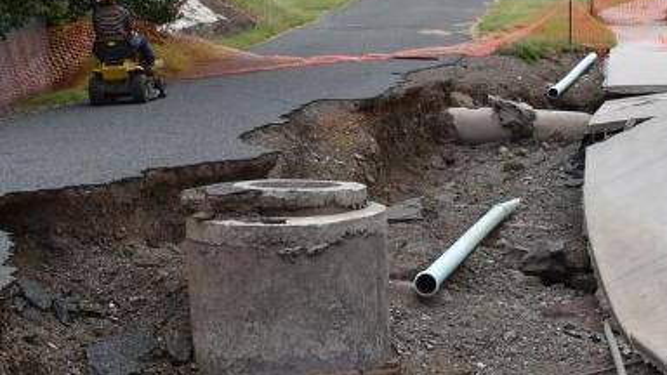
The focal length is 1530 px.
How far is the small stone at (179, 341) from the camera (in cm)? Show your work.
Opposite edges: (176, 319), (179, 363)
Real size ~ 29.0 cm
Size in pixels = sqrt((179 - 176)**2 + (363 - 319)**2) = 44 px
Depth = focal length * real size / size in pixels = 1530 * 29.0 / 44 = 1008.4 cm
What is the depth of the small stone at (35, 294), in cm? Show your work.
Opposite edges: (16, 280), (53, 305)
Real size ~ 27.3 cm
Size in pixels = sqrt((53 - 16)**2 + (305 - 280)**2) = 45 px
Depth = focal length * real size / size in pixels = 1530 * 27.3 / 45 = 928.2 cm
